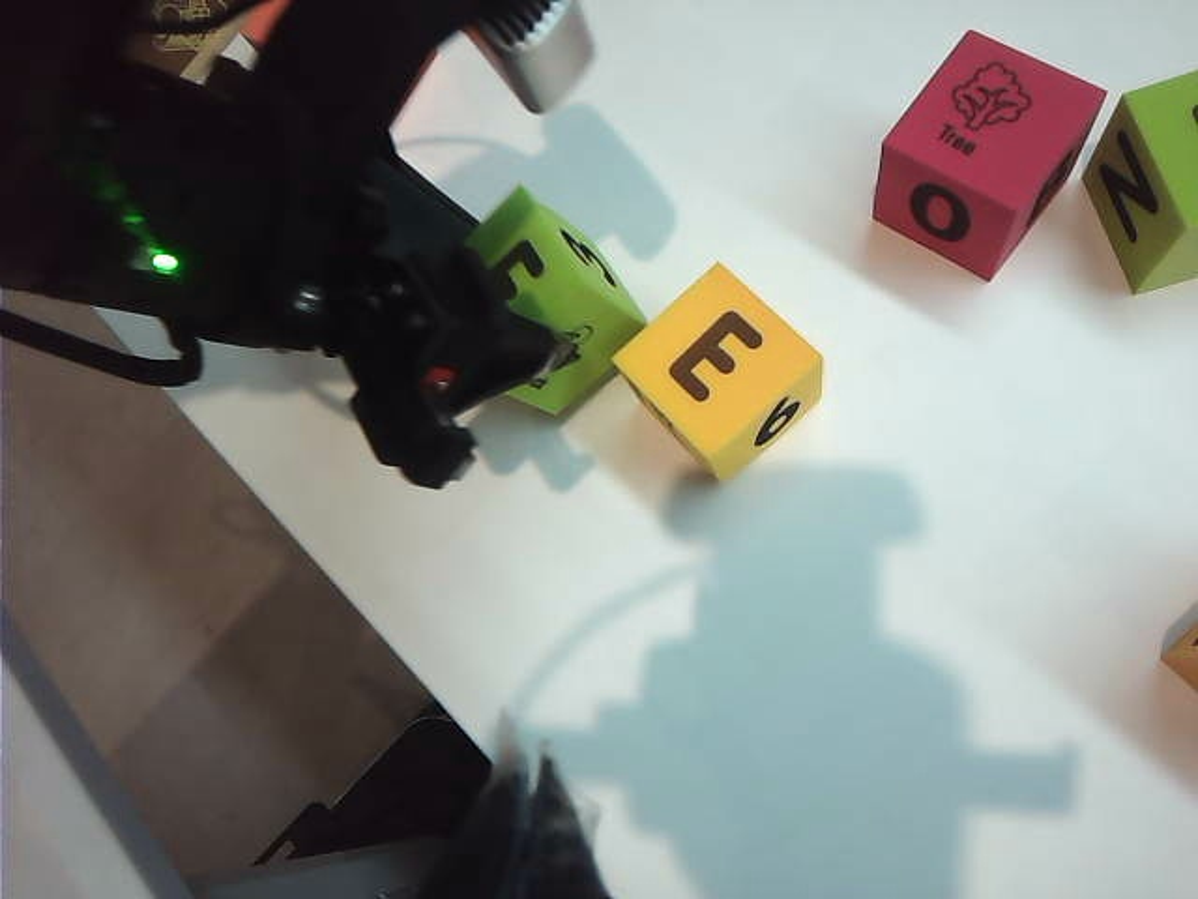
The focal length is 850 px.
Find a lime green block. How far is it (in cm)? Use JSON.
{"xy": [568, 289], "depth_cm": 28.2}
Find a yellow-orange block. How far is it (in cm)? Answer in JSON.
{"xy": [717, 366], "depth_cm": 28.1}
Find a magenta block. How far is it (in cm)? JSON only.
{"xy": [983, 148], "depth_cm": 27.7}
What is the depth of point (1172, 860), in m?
0.259
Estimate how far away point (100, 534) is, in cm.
130.6
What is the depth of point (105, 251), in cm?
18.2
